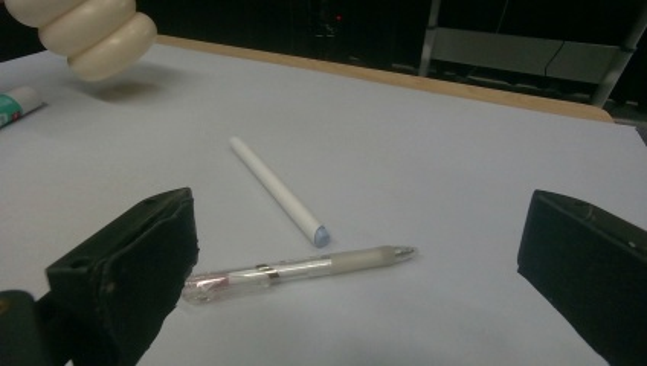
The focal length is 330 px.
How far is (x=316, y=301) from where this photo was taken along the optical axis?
0.183 m

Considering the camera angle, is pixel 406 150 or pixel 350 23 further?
pixel 350 23

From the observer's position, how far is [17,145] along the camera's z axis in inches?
12.23

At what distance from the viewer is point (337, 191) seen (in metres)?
0.256

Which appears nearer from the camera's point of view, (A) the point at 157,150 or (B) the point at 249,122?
(A) the point at 157,150

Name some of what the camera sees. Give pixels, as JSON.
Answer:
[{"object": "clear pen", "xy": [298, 269]}]

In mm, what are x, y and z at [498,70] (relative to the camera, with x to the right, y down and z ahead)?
(860, -549, 1618)

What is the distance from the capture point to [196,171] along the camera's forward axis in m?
0.277

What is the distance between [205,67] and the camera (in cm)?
47.1

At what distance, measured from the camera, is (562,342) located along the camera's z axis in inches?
6.46

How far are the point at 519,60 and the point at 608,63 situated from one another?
0.310 metres

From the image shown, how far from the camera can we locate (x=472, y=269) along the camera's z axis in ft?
0.653

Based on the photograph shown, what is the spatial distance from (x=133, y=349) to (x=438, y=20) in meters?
1.804

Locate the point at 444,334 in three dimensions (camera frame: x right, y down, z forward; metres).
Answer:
(0.062, 0.077, 0.168)

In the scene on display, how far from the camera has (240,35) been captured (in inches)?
60.44

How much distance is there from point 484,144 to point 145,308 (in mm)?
312

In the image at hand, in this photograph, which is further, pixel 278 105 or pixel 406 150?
pixel 278 105

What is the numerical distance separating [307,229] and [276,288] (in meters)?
0.043
